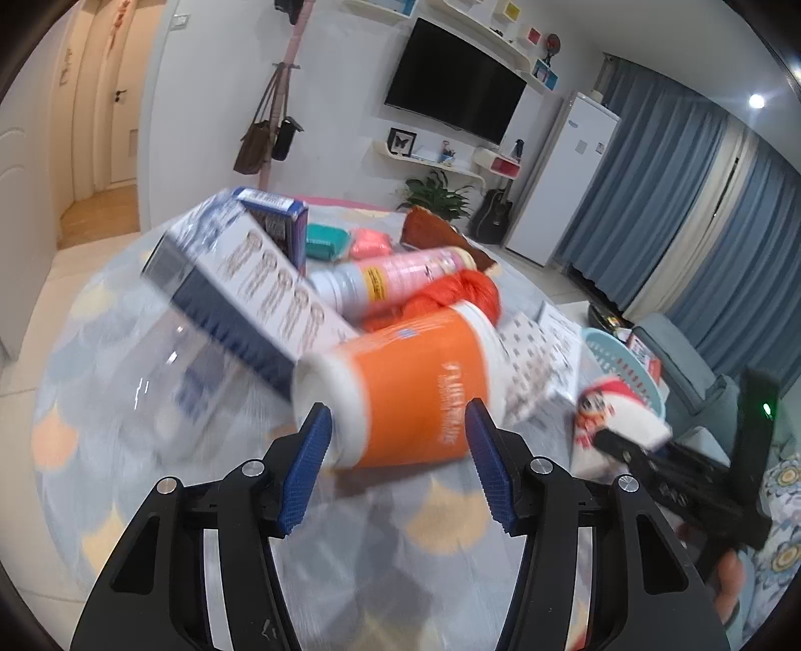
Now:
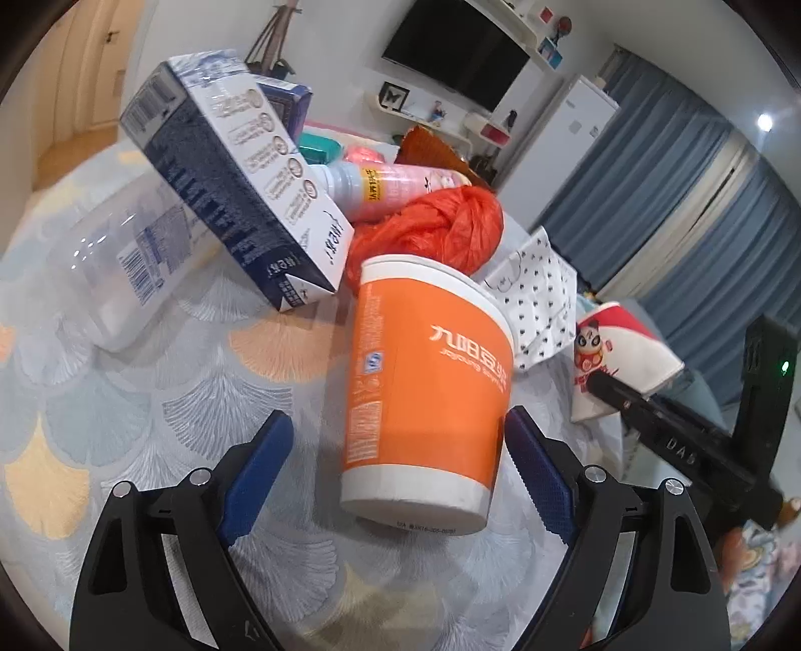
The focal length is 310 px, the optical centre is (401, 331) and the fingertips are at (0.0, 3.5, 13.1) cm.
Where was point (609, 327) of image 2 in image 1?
[611, 394]
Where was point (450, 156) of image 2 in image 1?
[450, 233]
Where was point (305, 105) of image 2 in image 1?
[304, 221]
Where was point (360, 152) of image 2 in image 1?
[366, 238]
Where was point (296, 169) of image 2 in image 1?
[302, 298]
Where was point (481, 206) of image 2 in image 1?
[476, 292]
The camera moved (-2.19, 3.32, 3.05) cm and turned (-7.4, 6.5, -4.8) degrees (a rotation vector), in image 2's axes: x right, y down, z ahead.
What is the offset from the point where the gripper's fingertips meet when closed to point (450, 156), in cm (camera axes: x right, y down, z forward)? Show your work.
In image 1: (450, 233)
Lens distortion: too large to triangulate
Depth by eye ≈ 26.9 cm
Right of the camera ≈ 4.9 cm
Down from the camera ≈ -17.3 cm
Offset = (right, down, depth) − fingertips = (4.9, -17.3, 26.9) − (0.0, 3.5, 13.1) = (4.9, -20.8, 13.8) cm
Would the fingertips close on that exact spot? no
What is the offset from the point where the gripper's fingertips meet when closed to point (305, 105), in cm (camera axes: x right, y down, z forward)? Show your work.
In image 1: (304, 221)
Lens distortion: too large to triangulate
Depth by eye ≈ 15.2 cm
Right of the camera ≈ -6.1 cm
Down from the camera ≈ -14.4 cm
Offset = (right, down, depth) − fingertips = (-6.1, -14.4, 15.2) − (0.0, 3.5, 13.1) = (-6.1, -17.9, 2.1) cm
Would the fingertips close on that exact spot? no
